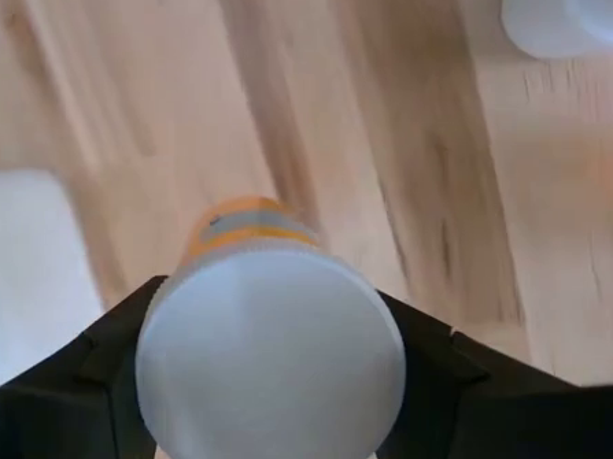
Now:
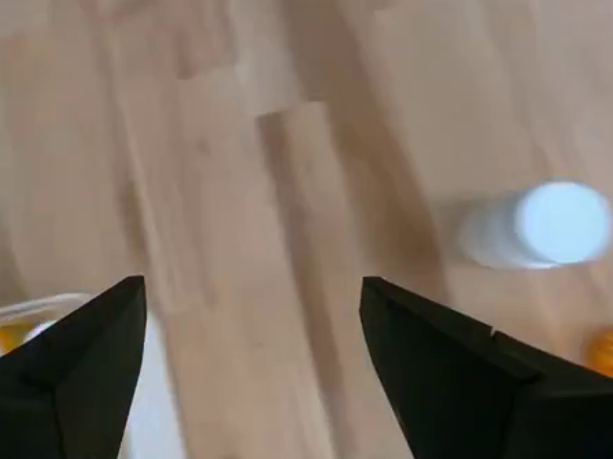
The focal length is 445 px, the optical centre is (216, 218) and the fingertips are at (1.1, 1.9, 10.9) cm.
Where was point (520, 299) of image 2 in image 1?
[593, 105]
